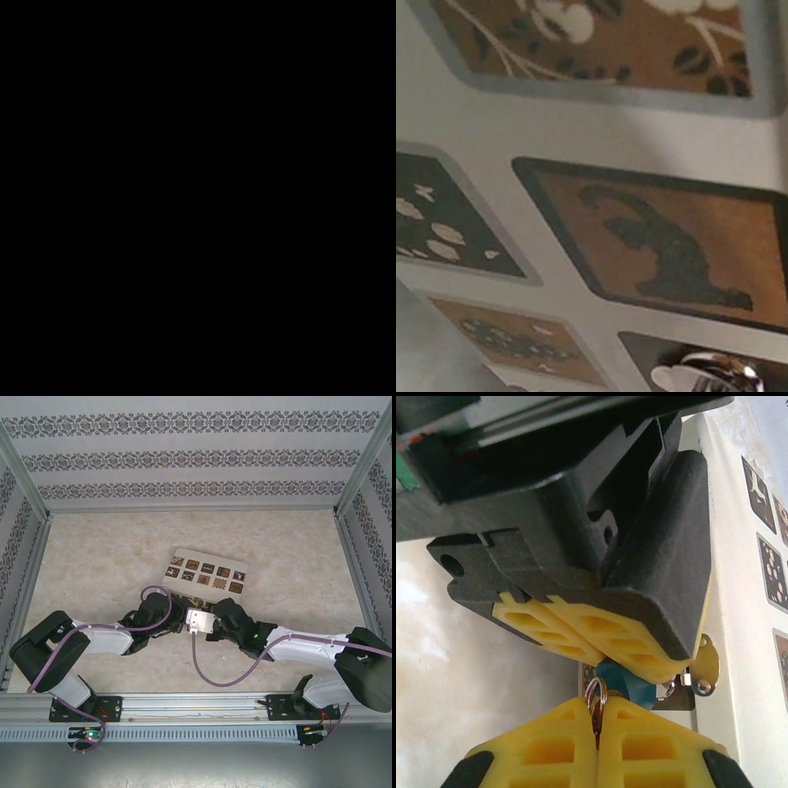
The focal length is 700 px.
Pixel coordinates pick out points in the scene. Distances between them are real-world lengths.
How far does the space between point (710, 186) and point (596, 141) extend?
0.012 metres

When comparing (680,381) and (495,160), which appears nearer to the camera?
(495,160)

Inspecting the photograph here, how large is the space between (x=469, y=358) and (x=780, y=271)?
0.116m

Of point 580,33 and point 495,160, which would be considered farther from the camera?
point 495,160

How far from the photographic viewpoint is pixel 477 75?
0.228 ft

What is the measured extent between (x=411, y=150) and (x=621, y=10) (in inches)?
1.60

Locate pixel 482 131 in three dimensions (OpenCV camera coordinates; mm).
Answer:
(-11, -7, 77)

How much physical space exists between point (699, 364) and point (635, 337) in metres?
0.010

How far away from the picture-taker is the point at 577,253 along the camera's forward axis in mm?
89

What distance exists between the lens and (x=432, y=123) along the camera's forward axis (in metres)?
0.080

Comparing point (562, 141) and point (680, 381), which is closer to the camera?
point (562, 141)

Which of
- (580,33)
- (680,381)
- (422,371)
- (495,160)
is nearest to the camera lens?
(580,33)

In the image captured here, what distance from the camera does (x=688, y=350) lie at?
9.7 centimetres

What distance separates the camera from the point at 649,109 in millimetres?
62

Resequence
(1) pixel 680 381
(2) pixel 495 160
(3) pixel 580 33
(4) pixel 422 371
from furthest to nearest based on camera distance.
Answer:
(4) pixel 422 371 → (1) pixel 680 381 → (2) pixel 495 160 → (3) pixel 580 33

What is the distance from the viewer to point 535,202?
0.084 metres

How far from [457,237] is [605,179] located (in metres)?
0.036

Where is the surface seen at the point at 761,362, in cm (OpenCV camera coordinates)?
(2.3, 2.2, 9.0)

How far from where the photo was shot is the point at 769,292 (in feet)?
0.251

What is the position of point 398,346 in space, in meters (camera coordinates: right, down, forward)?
(-0.040, 0.032, 0.152)

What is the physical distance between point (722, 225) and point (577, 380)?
70 mm

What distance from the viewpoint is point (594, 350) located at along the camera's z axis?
0.374 feet

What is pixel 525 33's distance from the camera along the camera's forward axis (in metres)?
0.062
